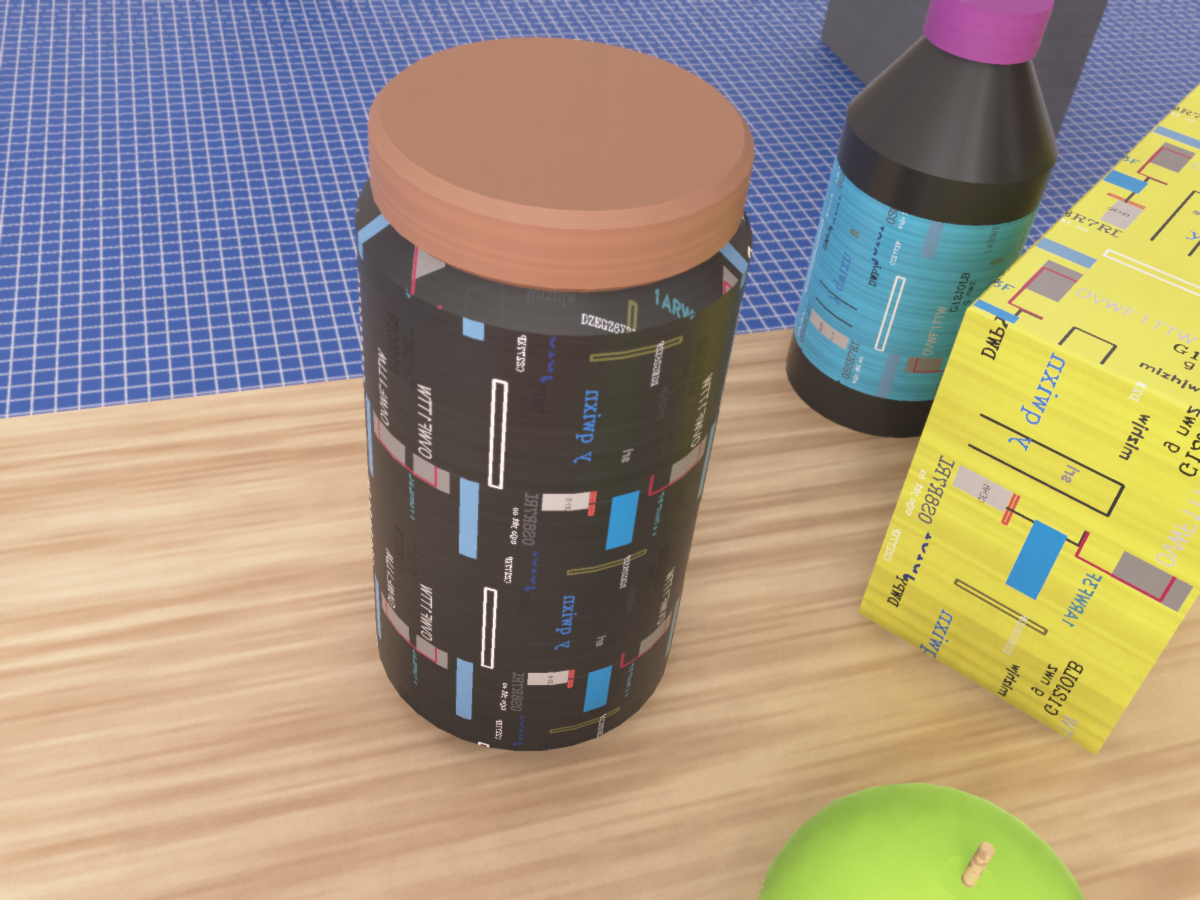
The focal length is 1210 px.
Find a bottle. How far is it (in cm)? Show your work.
Position in the image: (922, 213)
Edges: (829, 183), (1028, 234)
Size in the image = √((1028 − 829)² + (234 − 183)²) = 205 px
Real size ≈ 5.6 cm
Depth = focal length × real size ÷ size in the image = 1210 × 5.6 ÷ 205 = 33.1 cm
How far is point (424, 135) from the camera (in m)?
0.20
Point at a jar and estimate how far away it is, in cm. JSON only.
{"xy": [542, 373], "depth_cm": 19.9}
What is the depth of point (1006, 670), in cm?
29.5
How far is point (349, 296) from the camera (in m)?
1.47
